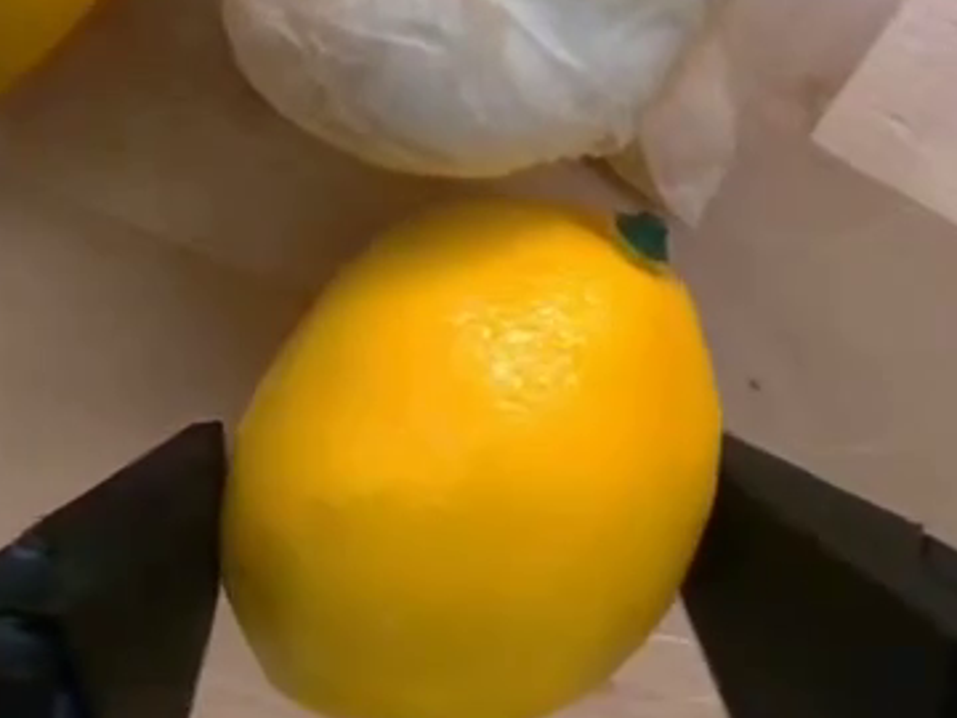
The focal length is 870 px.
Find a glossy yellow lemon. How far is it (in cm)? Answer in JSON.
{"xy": [477, 464], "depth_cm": 7.9}
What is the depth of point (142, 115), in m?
0.107
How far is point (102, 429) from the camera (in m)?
0.127
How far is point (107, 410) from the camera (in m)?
0.126
